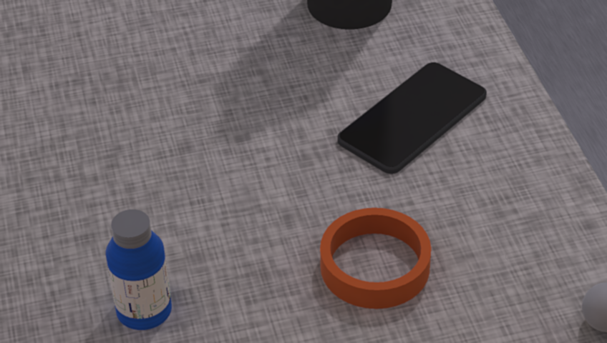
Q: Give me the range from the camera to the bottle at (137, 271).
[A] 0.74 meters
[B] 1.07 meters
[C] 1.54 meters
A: B
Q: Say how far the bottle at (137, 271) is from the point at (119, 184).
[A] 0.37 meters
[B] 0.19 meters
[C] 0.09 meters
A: B
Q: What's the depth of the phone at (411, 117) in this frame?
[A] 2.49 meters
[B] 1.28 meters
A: B
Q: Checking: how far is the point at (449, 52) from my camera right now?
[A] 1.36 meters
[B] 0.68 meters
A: A
